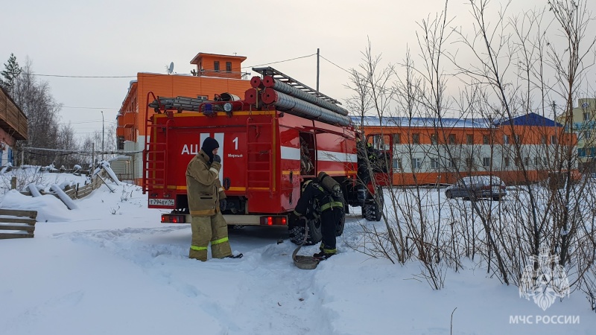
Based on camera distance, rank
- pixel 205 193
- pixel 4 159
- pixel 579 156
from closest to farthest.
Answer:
pixel 579 156 → pixel 205 193 → pixel 4 159

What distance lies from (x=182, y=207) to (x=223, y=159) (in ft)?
4.25

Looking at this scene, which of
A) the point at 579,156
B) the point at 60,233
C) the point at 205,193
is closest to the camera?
the point at 579,156

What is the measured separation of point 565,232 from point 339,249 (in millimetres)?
3969

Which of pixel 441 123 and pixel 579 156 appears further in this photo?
pixel 441 123

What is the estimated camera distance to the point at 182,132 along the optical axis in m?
7.47

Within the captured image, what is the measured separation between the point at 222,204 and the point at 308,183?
4.98ft

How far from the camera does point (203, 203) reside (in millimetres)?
6359

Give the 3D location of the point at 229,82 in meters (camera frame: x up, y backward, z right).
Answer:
(6.91, -34.38, -5.58)

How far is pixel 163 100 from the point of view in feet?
24.2

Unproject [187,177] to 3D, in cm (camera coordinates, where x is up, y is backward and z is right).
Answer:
(-15, -643, -168)

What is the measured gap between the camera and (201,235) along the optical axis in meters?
6.23

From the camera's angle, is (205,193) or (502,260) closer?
(502,260)

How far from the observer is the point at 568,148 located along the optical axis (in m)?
3.81

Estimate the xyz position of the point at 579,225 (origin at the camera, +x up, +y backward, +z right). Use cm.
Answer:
(-53, -392, 260)

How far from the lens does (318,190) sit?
22.6ft

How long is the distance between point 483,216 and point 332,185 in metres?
2.78

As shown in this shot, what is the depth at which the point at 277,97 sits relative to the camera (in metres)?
6.88

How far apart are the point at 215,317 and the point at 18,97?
159 ft

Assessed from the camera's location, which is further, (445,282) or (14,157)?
(14,157)

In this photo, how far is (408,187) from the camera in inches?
209

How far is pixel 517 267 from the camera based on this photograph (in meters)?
4.20

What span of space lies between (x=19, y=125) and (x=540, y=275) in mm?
28233
